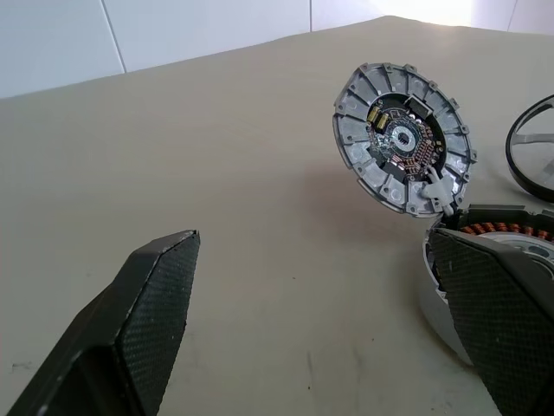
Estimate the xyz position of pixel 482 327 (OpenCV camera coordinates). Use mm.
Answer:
(47, 26, 77)

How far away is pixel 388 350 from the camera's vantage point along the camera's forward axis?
0.149 meters

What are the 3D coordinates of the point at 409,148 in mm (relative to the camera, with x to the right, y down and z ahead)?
(69, -33, 175)

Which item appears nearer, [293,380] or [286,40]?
[293,380]

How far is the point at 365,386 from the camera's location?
138mm

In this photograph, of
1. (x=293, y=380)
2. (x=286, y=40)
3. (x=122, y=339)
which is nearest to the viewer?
(x=122, y=339)

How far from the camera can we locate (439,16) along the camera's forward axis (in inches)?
32.56

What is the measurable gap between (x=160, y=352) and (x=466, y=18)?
3.580ft

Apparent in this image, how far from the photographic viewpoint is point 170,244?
0.082 meters

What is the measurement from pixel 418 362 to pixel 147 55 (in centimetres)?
54.6

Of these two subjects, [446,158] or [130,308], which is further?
[446,158]

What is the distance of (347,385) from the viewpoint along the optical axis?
13.9 centimetres

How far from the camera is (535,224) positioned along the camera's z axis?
6.63 inches

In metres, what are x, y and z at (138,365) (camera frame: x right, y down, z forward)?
(-0.026, 0.028, 0.063)

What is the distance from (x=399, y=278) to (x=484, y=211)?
2.20 inches

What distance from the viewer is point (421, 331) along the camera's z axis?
0.507ft

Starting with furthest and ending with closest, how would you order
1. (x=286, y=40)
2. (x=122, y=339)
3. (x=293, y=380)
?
(x=286, y=40) > (x=293, y=380) > (x=122, y=339)

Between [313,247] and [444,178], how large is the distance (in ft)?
0.262

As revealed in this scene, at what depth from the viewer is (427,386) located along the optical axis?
135 mm

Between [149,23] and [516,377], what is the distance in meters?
0.580

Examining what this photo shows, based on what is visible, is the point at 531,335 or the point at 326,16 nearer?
the point at 531,335

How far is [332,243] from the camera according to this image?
0.201m

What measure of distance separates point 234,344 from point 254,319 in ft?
0.052
